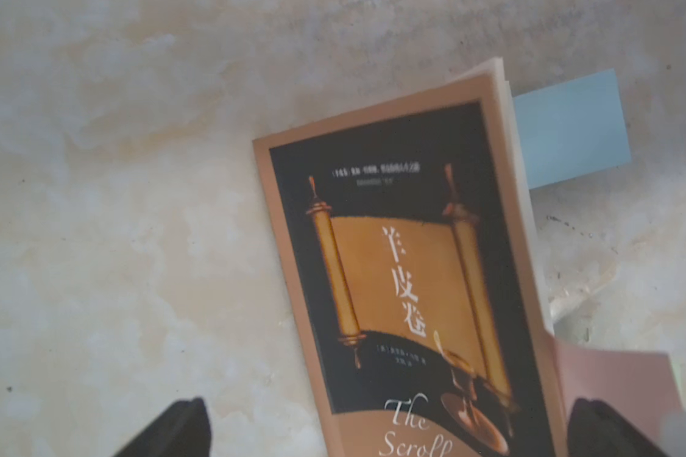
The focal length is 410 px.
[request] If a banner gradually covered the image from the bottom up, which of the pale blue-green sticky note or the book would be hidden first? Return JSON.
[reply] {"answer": "the book"}
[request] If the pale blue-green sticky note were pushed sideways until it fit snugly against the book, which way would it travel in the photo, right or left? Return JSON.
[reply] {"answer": "left"}
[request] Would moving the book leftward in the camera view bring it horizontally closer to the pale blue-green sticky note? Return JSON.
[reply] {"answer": "no"}
